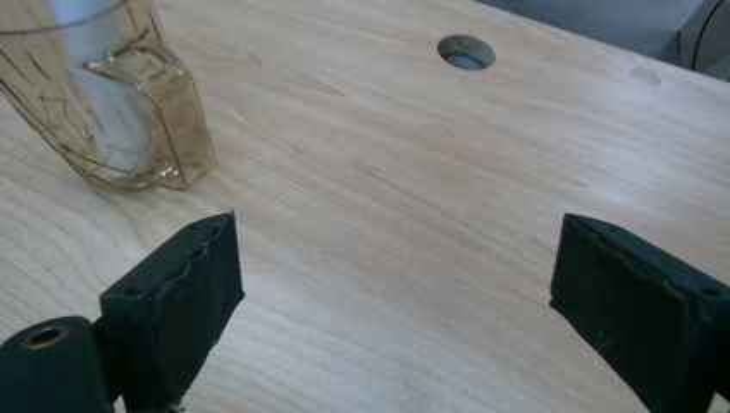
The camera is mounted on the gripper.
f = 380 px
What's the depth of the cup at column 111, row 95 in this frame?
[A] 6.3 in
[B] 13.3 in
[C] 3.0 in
[A] 6.3 in
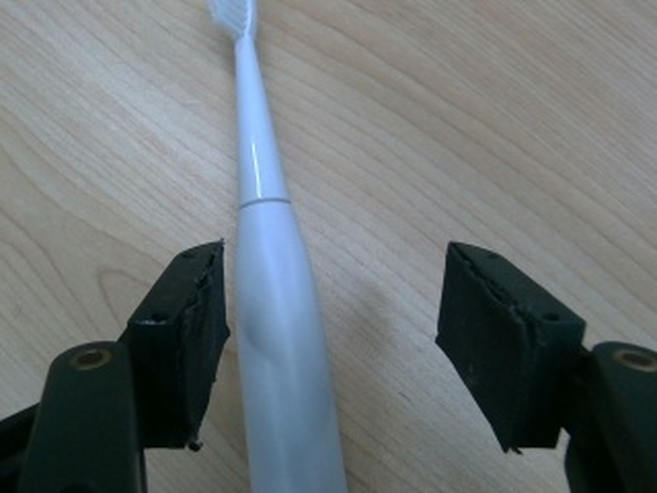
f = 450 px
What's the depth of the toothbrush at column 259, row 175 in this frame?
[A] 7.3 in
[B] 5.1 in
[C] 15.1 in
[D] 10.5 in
[B] 5.1 in
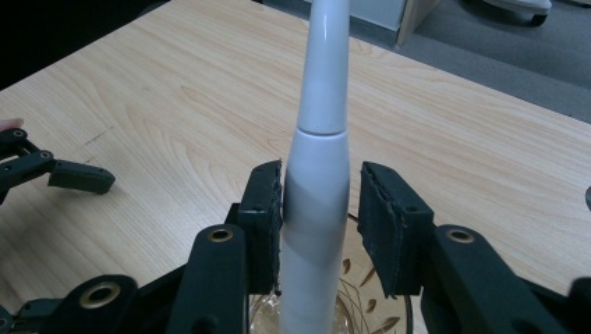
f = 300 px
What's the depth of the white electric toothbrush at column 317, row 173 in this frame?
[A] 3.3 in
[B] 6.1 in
[A] 3.3 in
